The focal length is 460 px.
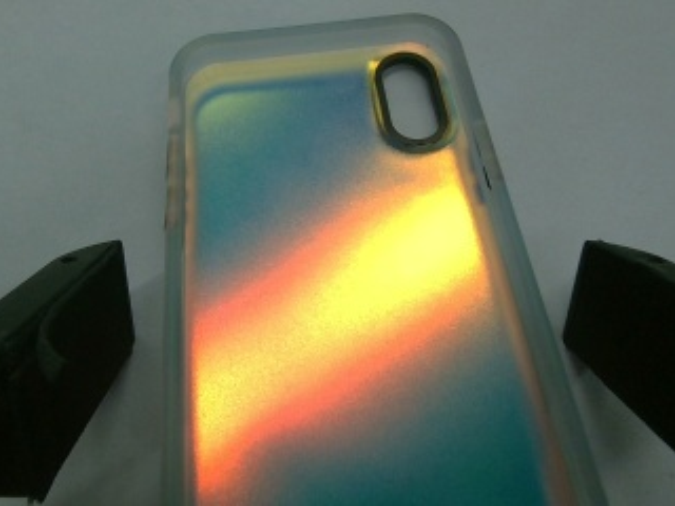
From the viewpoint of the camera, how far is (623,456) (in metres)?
0.085

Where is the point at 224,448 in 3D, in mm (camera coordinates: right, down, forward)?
(-22, 38, 87)

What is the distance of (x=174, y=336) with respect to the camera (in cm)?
9.3

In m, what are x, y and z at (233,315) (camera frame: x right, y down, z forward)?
(-0.023, 0.013, 0.098)

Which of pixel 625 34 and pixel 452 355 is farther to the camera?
pixel 625 34

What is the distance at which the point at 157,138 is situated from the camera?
117 mm

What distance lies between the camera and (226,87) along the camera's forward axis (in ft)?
0.404

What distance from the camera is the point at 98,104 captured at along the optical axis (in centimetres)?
12.1

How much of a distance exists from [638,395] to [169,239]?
9.6 cm

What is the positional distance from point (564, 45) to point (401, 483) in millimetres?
128

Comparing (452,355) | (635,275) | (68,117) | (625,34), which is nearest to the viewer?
(635,275)

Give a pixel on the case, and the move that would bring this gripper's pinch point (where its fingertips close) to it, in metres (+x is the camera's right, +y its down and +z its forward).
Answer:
[349,262], offset (0.002, 0.000, -0.008)

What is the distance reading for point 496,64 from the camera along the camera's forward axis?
0.134 m

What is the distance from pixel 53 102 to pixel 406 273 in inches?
4.18

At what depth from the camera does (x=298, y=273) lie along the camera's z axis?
10.3 cm

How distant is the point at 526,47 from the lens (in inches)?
5.41

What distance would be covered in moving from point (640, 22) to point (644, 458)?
12.6cm

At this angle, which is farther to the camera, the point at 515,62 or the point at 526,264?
the point at 515,62
